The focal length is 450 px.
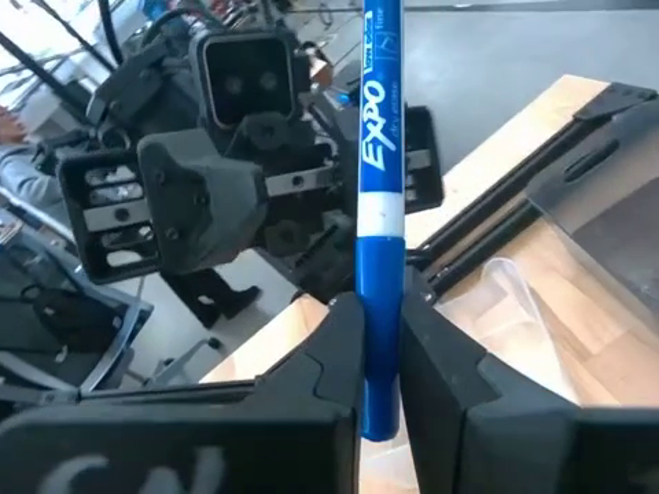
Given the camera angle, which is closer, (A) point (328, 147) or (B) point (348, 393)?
(B) point (348, 393)

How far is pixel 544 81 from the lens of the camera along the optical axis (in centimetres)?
215.1

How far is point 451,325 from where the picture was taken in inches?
3.29

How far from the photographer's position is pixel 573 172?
419mm

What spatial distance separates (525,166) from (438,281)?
0.180 meters

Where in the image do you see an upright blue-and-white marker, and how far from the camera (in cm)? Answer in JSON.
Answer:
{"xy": [378, 206], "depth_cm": 9.9}

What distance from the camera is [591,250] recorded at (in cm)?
42.1

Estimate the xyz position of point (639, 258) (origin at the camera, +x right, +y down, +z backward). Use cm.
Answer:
(27.5, 1.0, -38.5)

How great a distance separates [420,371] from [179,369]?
2450 mm

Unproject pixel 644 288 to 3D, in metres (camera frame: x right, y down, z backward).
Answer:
(0.267, 0.035, -0.366)

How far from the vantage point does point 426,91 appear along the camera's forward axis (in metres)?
2.959

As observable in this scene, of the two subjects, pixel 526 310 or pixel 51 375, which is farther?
pixel 51 375

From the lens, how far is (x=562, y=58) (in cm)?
218.3

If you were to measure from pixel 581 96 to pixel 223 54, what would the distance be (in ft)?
1.744

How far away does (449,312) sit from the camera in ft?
1.574

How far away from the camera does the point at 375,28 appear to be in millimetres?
107

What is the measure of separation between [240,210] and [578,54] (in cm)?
250.9

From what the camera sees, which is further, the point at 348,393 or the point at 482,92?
the point at 482,92
